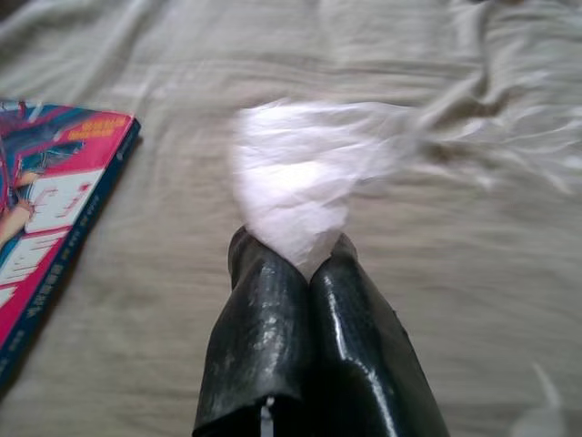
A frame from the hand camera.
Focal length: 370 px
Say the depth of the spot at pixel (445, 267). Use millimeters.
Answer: approximately 227 mm
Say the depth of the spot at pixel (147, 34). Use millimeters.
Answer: approximately 329 mm
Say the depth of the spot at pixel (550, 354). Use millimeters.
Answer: approximately 200 mm
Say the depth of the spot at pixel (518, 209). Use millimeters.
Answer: approximately 252 mm
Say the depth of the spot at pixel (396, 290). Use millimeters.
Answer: approximately 217 mm
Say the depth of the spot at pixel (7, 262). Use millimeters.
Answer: approximately 201 mm
